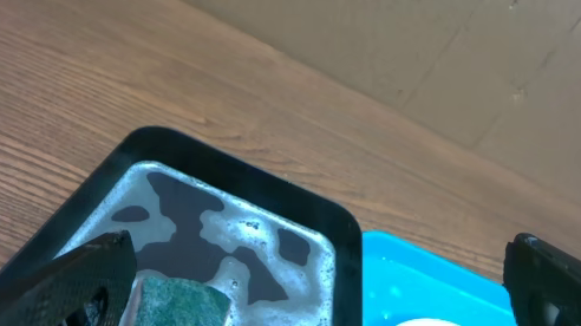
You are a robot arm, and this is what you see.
Turn this picture through a full turn: is the green sponge then on the right or left of it?

left

Which side of centre would the green sponge appear on in a copy of this photo wrongly mirrored left-to-right once, right or left?

right

